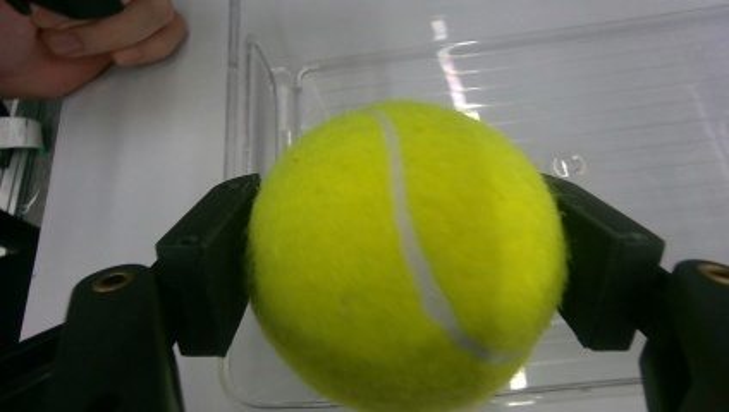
<question>Judge whether the yellow tennis ball seen at column 404, row 258 lies more than 1 inch away from the camera.
[A] Yes [B] No</question>
<answer>A</answer>
<question>Hey, which is nearer the camera, the surface at column 81, row 105 or the surface at column 265, row 280?
[A] the surface at column 265, row 280 [B] the surface at column 81, row 105</question>
<answer>A</answer>
<question>Range to the surface at column 379, row 40?
[A] 5.1 inches [B] 3.1 inches [C] 8.1 inches</question>
<answer>C</answer>
<question>Depth estimate for the surface at column 544, row 95, please.
[A] 10.7 inches [B] 15.5 inches [C] 7.4 inches [D] 22.4 inches</question>
<answer>C</answer>
